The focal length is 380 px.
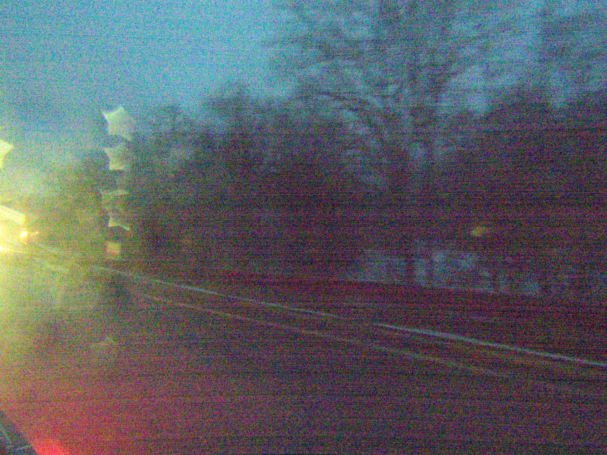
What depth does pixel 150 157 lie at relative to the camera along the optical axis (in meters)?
50.2

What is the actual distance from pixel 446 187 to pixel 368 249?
28.0ft

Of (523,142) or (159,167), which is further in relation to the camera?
(159,167)

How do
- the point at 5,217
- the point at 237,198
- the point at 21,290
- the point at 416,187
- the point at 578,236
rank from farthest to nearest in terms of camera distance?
the point at 5,217 > the point at 237,198 > the point at 416,187 > the point at 578,236 > the point at 21,290

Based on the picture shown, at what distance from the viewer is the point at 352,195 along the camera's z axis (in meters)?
39.6

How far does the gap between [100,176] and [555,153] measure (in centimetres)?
7374

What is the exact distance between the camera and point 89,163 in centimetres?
6861

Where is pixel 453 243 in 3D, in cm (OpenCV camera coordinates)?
(944, 99, 2407)

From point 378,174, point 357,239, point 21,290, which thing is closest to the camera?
point 21,290

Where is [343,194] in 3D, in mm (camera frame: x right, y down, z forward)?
(4407, -3547, 41620)

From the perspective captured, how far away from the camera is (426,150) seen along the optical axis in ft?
100

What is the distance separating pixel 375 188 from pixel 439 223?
1097cm

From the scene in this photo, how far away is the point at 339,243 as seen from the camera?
33.7 meters

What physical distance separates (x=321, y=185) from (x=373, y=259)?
1171cm

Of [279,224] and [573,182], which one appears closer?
[573,182]

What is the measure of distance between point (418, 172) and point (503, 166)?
318 inches

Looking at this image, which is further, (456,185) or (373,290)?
(456,185)

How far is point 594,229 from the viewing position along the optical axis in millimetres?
19367

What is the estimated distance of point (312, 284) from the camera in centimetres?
3195

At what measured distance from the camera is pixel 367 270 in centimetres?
2909

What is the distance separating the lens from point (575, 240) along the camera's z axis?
20.7 metres

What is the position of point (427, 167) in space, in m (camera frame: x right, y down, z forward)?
(10.12, -4.75, 31.22)

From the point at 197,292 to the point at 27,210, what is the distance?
3378 centimetres
